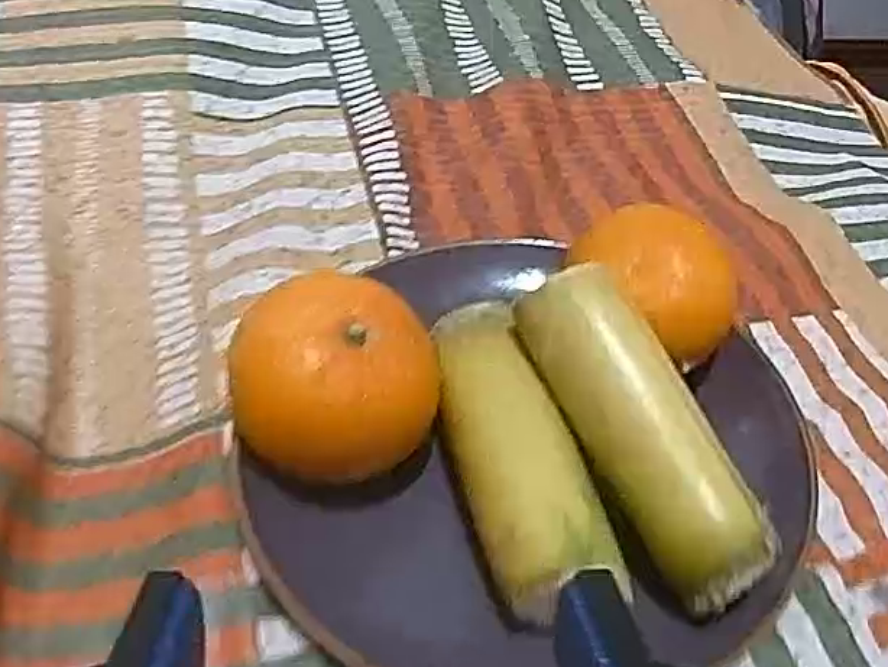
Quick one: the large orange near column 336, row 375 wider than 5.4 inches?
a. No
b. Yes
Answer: a. No
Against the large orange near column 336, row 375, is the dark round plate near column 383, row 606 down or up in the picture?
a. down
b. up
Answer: a. down
